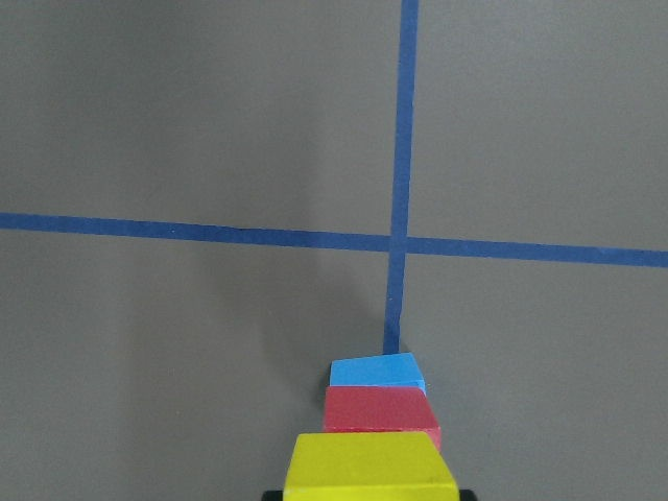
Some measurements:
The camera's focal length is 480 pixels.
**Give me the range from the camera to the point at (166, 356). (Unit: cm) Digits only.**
30.3

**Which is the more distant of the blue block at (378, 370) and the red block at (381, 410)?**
blue block

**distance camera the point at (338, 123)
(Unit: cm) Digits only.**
28.8

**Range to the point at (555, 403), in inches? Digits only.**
11.9

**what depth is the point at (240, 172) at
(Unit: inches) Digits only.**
11.5

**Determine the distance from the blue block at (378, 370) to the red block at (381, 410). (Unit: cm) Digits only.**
5.2

